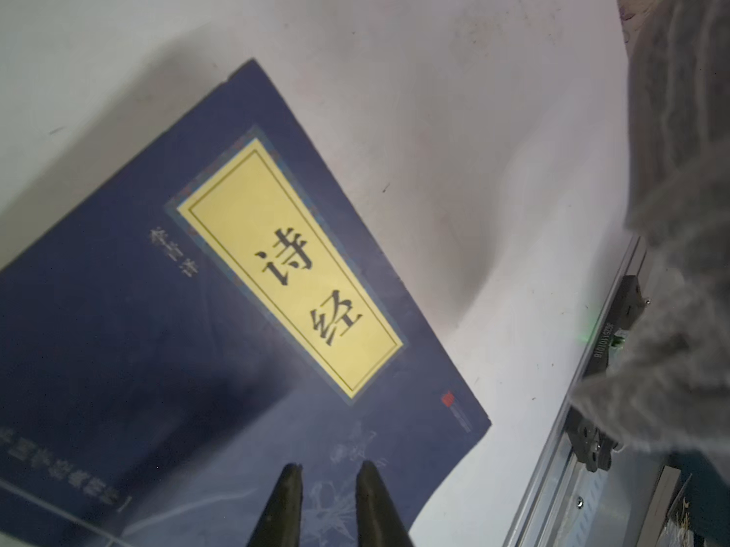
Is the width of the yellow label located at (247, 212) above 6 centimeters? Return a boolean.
false

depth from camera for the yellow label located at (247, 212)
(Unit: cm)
approximately 10.3 centimeters

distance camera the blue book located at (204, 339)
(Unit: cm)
approximately 10.7 centimeters

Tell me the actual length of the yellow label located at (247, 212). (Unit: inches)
approximately 3.6 inches

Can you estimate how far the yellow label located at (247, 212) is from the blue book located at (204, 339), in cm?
approximately 4.0 centimeters

